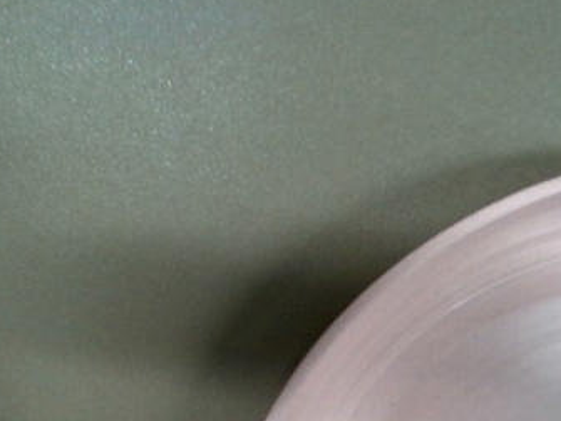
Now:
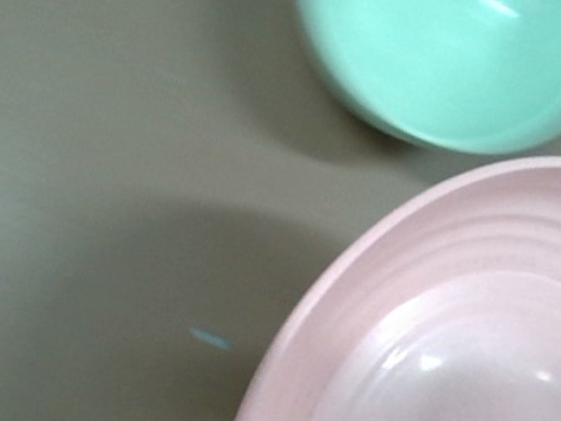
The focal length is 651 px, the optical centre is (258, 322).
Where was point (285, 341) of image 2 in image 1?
moved
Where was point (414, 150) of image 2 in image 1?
out of view
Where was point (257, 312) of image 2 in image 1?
out of view
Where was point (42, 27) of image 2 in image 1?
out of view
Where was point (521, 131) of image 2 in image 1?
out of view
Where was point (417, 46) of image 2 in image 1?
out of view
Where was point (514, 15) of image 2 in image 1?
out of view
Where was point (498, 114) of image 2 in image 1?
out of view
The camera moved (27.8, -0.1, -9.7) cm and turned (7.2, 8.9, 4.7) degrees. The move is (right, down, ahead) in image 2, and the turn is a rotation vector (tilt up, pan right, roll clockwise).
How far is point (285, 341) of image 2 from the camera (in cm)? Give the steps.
Same point in image 1: it moved, so can't triangulate
Depth: about 16.2 cm
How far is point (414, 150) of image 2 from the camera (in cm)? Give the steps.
Same point in image 1: out of view, so can't triangulate
Depth: about 30.9 cm
